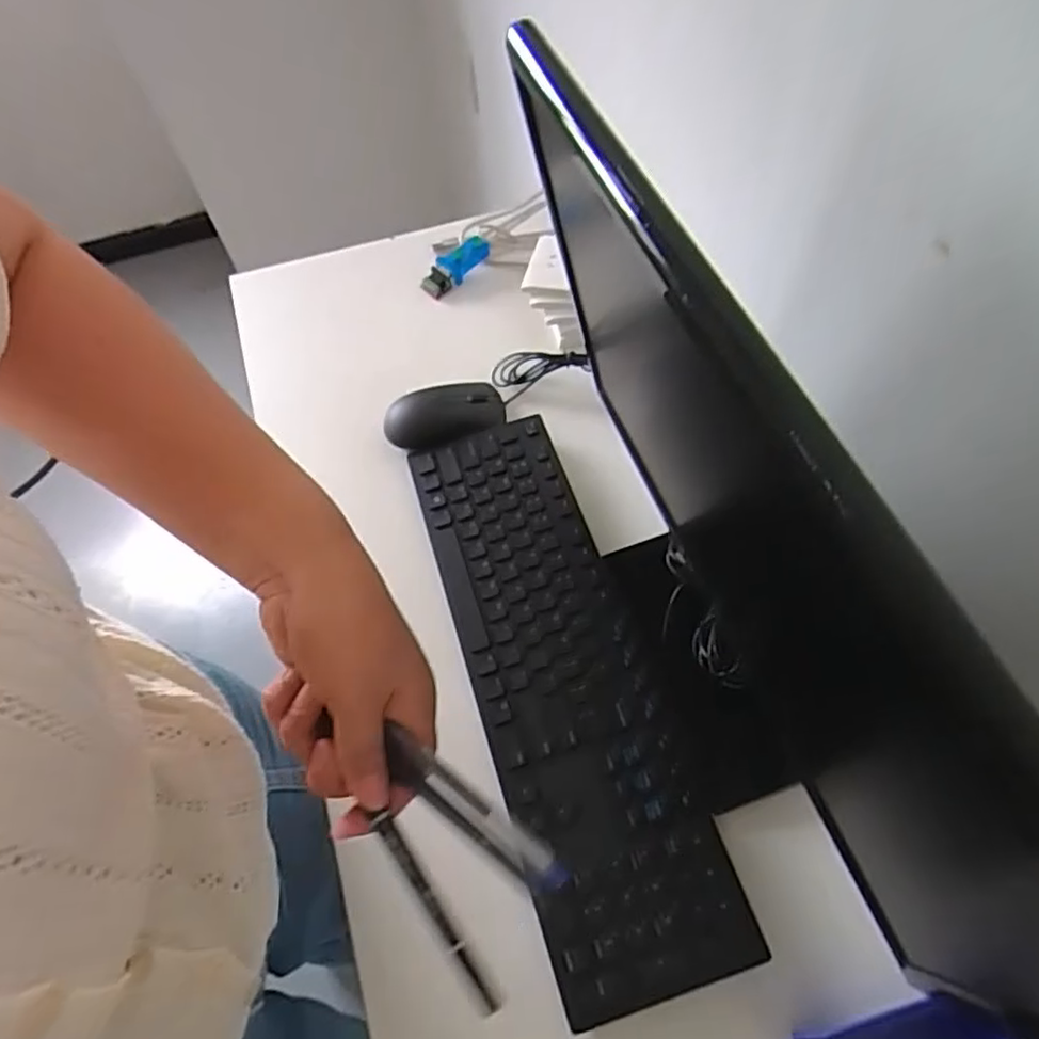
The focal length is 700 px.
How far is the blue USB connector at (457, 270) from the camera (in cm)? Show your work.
Edges: (425, 291), (483, 236)
True size ≈ 8.8 cm
Apparent size = √((483 - 425)² + (291 - 236)²) = 80 px
Depth = focal length · true size / apparent size = 700 · 8.8 / 80 = 77.0 cm
